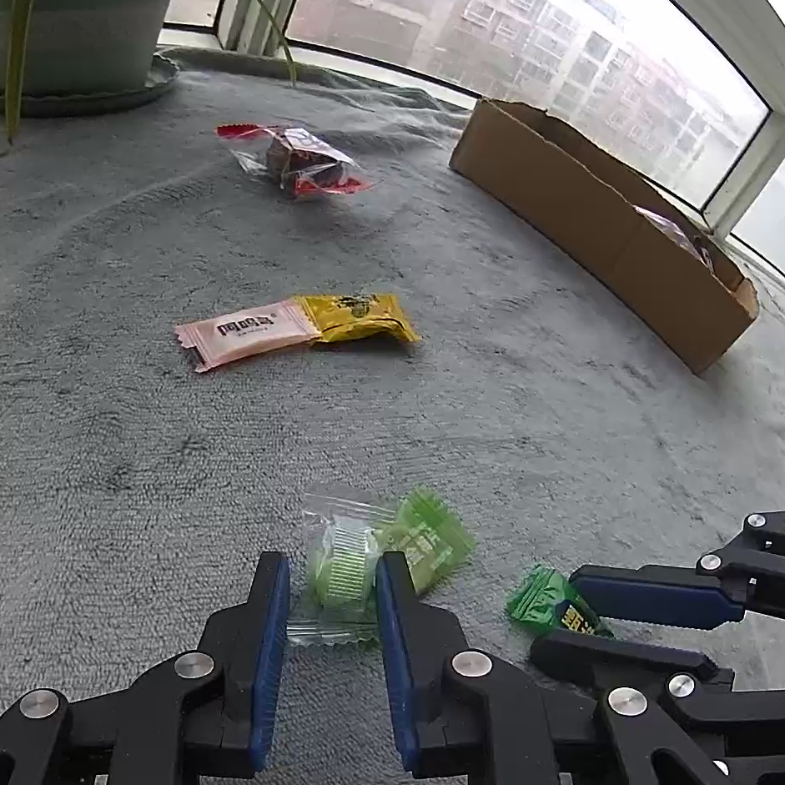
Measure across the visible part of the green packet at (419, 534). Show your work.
Real size: about 2.3 cm
Endpoints: (399, 508), (449, 571)
Size in the image = sqrt((449 - 399)^2 + (571 - 508)^2) = 80 px
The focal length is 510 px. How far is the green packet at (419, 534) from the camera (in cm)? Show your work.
Distance = focal length * real size / size in the image = 510 * 2.3 / 80 = 14.7 cm
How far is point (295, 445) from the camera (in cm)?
15.1
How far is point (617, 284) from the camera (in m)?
0.302
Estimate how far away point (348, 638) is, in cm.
12.0
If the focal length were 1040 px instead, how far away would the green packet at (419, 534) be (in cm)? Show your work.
Distance = focal length * real size / size in the image = 1040 * 2.3 / 80 = 29.9 cm
